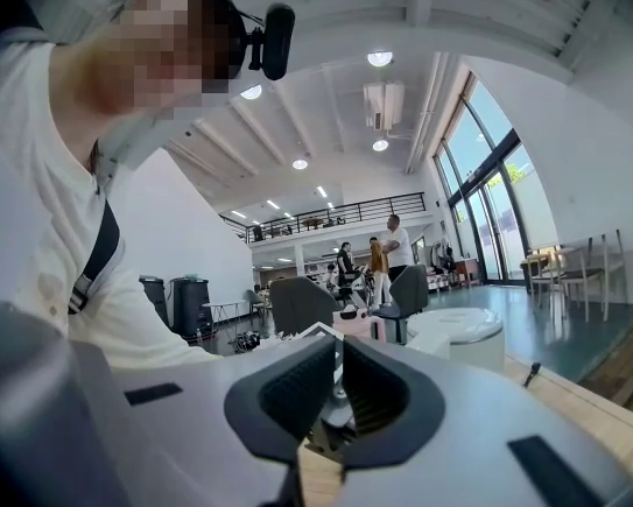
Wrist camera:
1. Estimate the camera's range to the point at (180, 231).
Around 310.1 centimeters
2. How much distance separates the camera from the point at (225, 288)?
Around 412.1 centimeters
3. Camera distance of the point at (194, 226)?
Around 348.1 centimeters
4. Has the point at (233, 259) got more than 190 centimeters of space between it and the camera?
Yep
